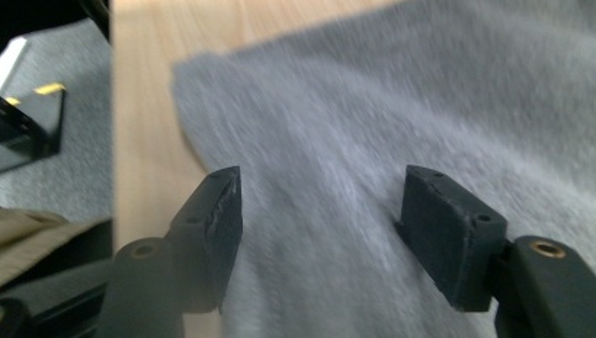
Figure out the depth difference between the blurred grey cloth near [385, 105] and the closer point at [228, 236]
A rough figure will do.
4 cm

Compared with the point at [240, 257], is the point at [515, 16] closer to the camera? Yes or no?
No

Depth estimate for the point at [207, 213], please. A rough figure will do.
7 cm

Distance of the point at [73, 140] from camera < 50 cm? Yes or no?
No

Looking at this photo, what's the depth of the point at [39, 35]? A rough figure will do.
138 cm

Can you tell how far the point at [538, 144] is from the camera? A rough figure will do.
10 cm

